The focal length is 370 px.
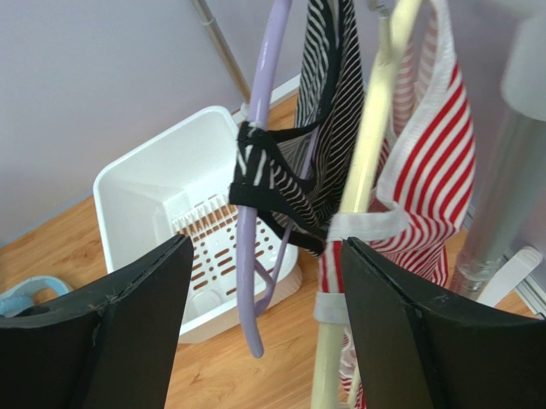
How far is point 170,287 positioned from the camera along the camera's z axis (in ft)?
0.398

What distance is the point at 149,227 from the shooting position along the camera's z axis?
721mm

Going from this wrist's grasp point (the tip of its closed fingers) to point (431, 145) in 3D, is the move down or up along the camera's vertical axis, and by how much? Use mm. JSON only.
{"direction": "up", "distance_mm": 45}

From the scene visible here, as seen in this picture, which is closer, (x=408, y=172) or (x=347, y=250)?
(x=347, y=250)

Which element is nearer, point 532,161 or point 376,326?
point 376,326

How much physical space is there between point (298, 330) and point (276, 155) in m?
0.451

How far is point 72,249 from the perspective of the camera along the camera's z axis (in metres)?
0.824

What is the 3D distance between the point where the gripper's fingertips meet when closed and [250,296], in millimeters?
77

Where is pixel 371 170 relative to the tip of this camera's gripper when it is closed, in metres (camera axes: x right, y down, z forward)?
(0.048, -0.032, 0.015)

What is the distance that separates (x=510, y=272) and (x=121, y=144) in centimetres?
77.1

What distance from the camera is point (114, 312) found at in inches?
3.08

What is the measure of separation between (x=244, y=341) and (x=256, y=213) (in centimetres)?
47.3

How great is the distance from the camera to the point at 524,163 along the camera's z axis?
12.4 cm

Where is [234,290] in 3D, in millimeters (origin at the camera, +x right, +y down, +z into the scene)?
(-68, 150, 639)

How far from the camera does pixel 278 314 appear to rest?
62.3cm

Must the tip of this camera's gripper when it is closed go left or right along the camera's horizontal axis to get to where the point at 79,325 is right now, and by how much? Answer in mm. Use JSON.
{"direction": "left", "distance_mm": 31}

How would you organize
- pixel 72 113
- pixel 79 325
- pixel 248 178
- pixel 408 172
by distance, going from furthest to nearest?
1. pixel 72 113
2. pixel 248 178
3. pixel 408 172
4. pixel 79 325

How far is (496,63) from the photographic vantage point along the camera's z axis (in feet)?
1.292

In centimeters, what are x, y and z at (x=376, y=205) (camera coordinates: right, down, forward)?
(4.9, 0.1, 17.6)

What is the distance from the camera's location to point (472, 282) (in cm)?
23.4

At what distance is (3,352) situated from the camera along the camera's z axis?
0.048m

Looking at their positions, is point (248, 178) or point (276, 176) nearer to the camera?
point (248, 178)

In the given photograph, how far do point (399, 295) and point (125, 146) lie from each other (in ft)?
2.746

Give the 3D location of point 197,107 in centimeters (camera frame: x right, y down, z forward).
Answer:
(-17.1, -21.9, 81.8)

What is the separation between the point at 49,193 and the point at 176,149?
0.387 meters

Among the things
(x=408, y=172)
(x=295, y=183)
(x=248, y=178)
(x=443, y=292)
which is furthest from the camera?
(x=295, y=183)

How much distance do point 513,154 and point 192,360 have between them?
24.52 inches
